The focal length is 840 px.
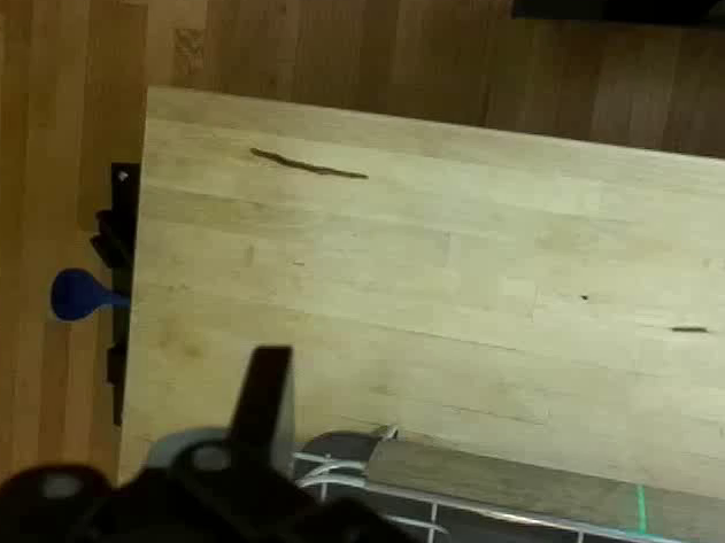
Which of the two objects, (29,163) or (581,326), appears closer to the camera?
(581,326)

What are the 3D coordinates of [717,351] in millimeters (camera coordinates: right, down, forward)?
(223, 51, 530)

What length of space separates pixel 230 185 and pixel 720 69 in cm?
95.5

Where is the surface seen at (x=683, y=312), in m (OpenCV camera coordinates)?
(0.202, 0.026, 0.532)

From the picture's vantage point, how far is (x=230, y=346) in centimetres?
60.1

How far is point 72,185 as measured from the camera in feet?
5.28

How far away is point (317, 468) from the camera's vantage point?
53.4 centimetres

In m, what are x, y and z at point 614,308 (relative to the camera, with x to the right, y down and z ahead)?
(0.161, 0.024, 0.540)

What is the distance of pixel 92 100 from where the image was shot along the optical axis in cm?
156.0

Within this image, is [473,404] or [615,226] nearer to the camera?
[615,226]

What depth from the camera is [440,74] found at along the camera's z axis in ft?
4.50

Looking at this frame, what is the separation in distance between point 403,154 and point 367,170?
0.088 ft

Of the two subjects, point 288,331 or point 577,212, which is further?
point 288,331

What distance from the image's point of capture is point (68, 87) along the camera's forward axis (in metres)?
1.57

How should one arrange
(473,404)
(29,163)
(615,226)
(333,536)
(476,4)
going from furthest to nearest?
(29,163), (476,4), (473,404), (615,226), (333,536)

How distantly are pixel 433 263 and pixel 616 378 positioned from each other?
140mm

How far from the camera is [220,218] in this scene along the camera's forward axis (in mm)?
588

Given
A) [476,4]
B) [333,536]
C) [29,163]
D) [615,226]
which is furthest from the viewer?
[29,163]

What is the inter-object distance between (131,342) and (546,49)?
929 mm

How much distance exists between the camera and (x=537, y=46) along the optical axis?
4.343 ft

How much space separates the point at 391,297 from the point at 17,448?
57.50 inches

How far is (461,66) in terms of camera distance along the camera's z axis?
1360 mm

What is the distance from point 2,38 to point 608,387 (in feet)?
4.69
